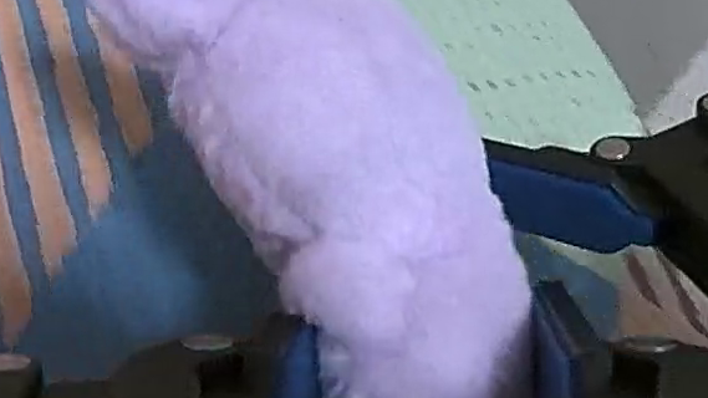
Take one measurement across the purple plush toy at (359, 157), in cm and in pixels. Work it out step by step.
Actual size ≈ 4.1 cm
Opposite edges: (244, 227), (462, 95)
Apparent size = √((462 − 244)² + (227 − 95)²) = 255 px
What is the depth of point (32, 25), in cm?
21.6
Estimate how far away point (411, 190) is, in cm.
13.5
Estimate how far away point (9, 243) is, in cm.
17.8
